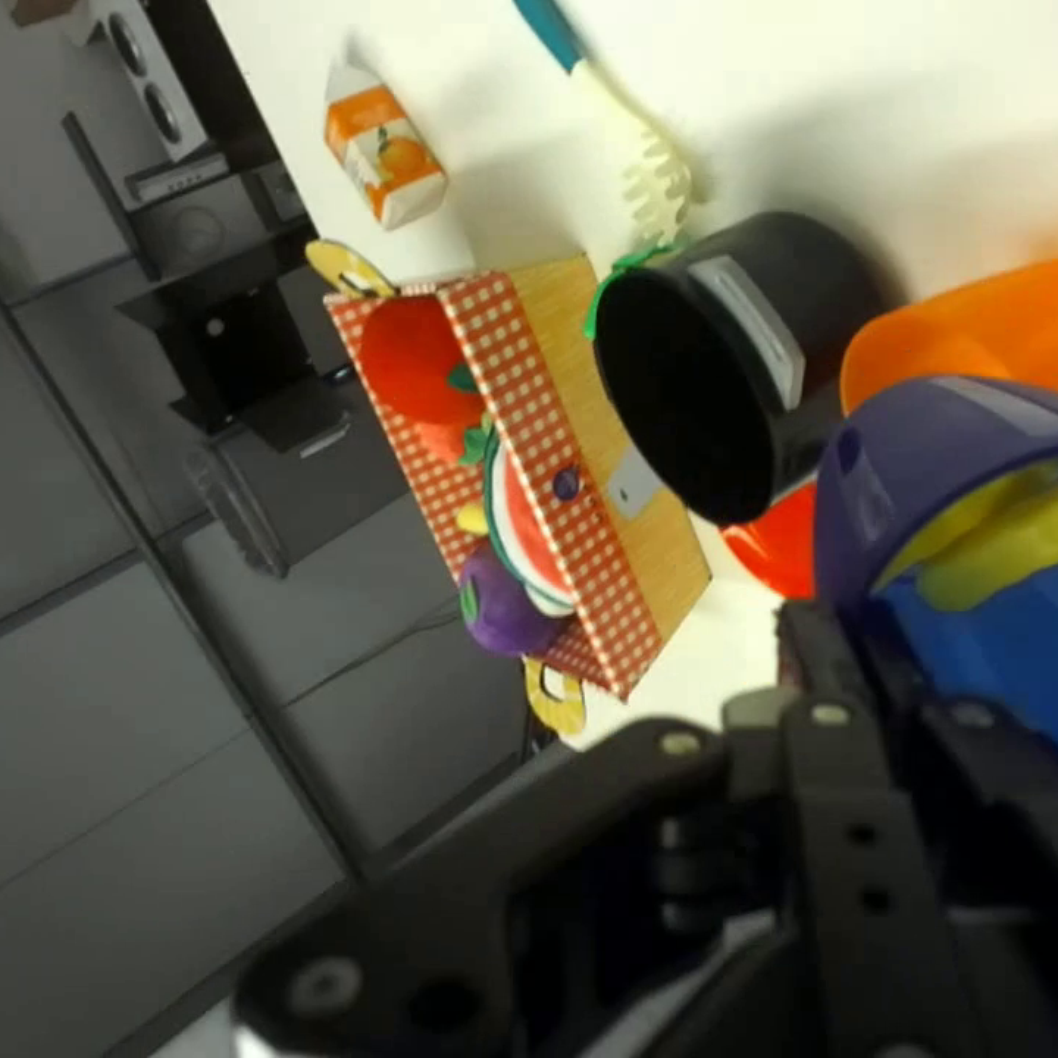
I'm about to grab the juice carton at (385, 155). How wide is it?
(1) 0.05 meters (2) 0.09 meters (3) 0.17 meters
(1)
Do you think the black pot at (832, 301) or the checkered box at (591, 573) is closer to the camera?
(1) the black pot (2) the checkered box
(1)
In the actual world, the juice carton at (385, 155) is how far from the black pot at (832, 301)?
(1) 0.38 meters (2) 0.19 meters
(1)
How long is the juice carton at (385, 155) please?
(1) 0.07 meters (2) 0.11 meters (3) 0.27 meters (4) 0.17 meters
(2)
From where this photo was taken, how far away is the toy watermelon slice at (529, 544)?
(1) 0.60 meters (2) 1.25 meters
(1)
